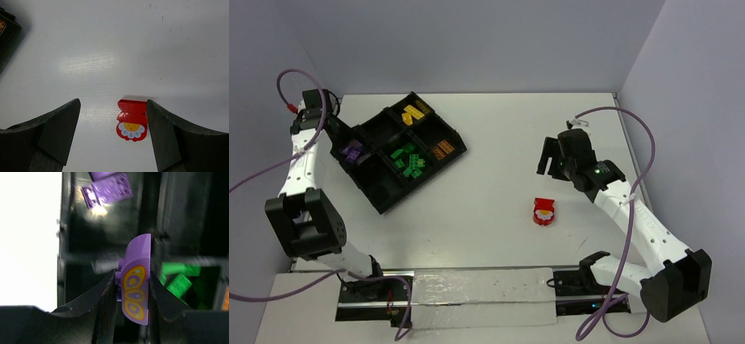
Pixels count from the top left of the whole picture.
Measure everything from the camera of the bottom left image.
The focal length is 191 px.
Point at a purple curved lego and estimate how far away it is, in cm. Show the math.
Pixel: (135, 293)
Edge pixels: (131, 320), (134, 238)
Size in pixels = sqrt((134 - 131)^2 + (320 - 238)^2) = 82 px
Physical size ≈ 5.9 cm
Distance from the camera = focal length * physical size / size in pixels = 191 * 5.9 / 82 = 13.7 cm
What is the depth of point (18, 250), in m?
0.27
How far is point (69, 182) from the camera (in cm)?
19.2
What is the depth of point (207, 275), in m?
0.32
